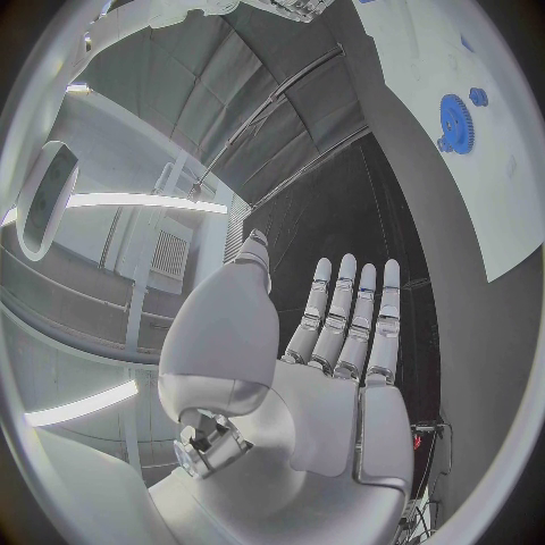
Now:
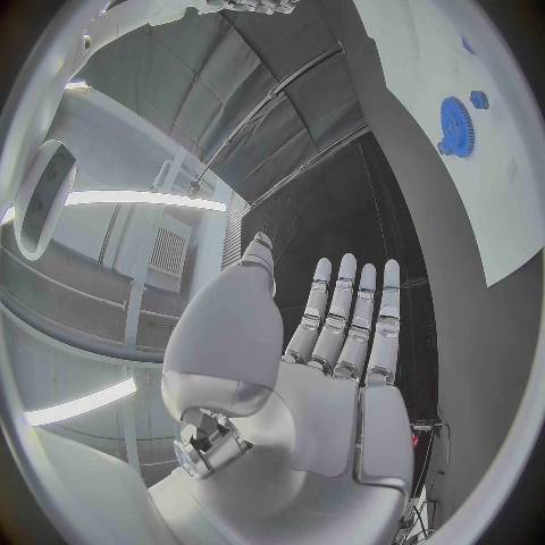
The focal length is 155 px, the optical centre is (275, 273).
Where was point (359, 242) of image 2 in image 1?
[359, 242]
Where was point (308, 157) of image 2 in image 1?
[309, 159]
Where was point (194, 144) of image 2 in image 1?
[196, 147]
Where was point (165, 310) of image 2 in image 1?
[166, 312]
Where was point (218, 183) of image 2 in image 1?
[219, 185]
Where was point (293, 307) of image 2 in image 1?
[294, 308]
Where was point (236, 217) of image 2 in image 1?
[238, 219]
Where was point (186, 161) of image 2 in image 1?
[188, 164]
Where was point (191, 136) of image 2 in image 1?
[192, 139]
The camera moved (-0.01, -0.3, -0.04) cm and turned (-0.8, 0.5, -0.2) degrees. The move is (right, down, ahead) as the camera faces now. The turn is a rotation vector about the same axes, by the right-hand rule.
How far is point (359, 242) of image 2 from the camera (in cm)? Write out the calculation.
Same point in image 1: (359, 242)
Lens distortion: too large to triangulate
Depth by eye ~ 71.9 cm
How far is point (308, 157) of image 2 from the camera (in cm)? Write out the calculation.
Same point in image 1: (309, 159)
Lens distortion: too large to triangulate
Depth by eye ~ 106.6 cm
